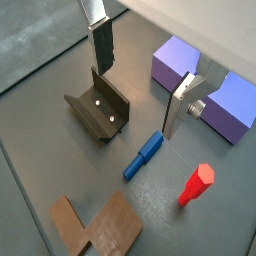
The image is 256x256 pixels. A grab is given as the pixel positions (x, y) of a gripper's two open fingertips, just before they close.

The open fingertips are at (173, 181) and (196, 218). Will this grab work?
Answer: No

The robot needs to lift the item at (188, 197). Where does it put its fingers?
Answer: [[185, 168], [209, 201]]

